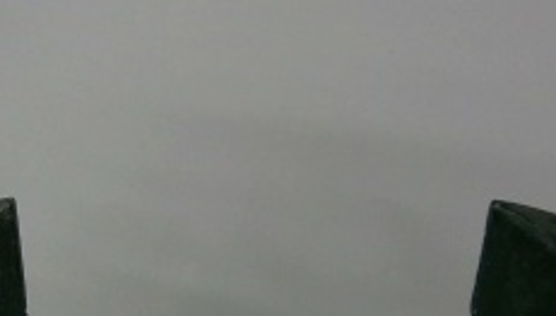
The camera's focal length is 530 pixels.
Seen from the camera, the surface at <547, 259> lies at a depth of 82mm.
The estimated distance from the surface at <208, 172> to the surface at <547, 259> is 101mm.
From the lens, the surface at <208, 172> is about 162mm away.
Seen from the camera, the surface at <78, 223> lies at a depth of 147mm.
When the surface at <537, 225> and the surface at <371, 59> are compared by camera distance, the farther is the surface at <371, 59>.
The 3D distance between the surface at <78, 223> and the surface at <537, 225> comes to 116mm.
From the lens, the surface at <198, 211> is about 152mm away.
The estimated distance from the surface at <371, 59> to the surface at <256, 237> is 87mm.
